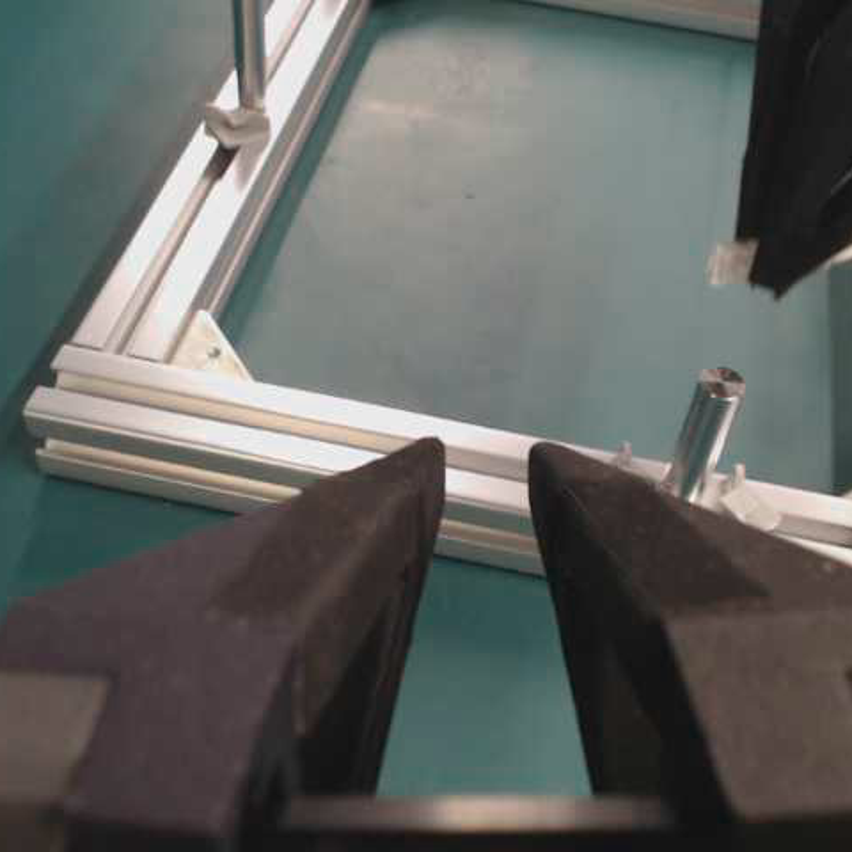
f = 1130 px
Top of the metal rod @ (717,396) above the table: 8.2 cm
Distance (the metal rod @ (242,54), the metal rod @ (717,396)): 23.3 cm
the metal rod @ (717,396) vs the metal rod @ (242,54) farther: the metal rod @ (242,54)
